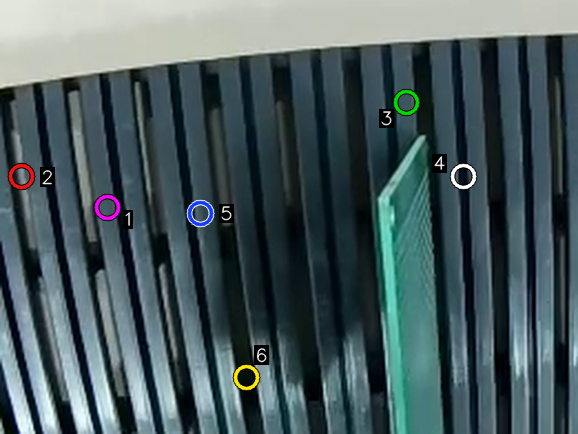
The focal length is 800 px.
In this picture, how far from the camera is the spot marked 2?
0.183 metres
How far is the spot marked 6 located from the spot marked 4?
0.072 metres
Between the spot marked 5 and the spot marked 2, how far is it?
0.045 metres
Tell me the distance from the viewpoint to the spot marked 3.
0.176 metres
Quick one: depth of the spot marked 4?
0.183 metres
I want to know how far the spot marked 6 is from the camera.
0.193 metres
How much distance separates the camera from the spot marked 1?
0.180 metres
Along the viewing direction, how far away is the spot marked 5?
0.180 metres
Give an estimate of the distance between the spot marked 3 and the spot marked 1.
0.072 metres
